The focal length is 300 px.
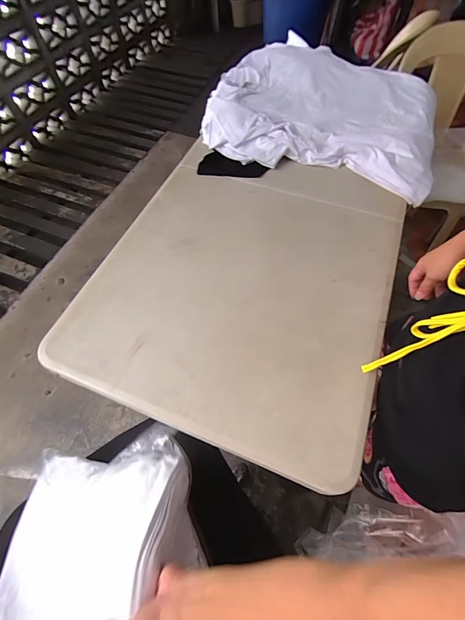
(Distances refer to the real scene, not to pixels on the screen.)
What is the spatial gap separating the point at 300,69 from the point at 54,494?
1369mm

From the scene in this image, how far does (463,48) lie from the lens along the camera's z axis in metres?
1.242

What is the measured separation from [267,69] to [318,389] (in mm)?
1075

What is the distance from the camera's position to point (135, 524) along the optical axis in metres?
0.476

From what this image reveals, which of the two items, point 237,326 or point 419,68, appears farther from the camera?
point 419,68

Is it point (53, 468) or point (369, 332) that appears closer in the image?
point (369, 332)

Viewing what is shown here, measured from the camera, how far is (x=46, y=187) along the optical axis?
2075mm

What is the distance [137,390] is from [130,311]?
16.2cm

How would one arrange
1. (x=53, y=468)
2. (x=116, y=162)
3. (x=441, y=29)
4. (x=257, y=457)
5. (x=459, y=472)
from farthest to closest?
(x=116, y=162)
(x=441, y=29)
(x=53, y=468)
(x=257, y=457)
(x=459, y=472)

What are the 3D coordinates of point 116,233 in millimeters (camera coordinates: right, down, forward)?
(-690, -458, 1793)

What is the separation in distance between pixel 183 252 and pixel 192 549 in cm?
60.9

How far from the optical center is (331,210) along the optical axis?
2.489 feet

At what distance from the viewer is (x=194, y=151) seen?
86.0 centimetres

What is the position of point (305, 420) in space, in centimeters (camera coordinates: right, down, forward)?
(12.3, 18.4, 50.2)

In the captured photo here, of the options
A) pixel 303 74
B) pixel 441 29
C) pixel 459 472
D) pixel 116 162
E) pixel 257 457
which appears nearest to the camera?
pixel 459 472

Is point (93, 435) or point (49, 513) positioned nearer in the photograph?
point (49, 513)

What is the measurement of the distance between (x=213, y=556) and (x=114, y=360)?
1.813 feet

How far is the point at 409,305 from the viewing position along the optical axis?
1.528m

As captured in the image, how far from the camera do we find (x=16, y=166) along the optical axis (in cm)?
224.7

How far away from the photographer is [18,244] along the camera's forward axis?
6.032 ft

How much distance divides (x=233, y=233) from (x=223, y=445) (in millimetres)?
469

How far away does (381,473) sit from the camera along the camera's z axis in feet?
1.807

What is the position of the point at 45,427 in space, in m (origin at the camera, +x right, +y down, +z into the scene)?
(-0.782, 0.491, 1.254)
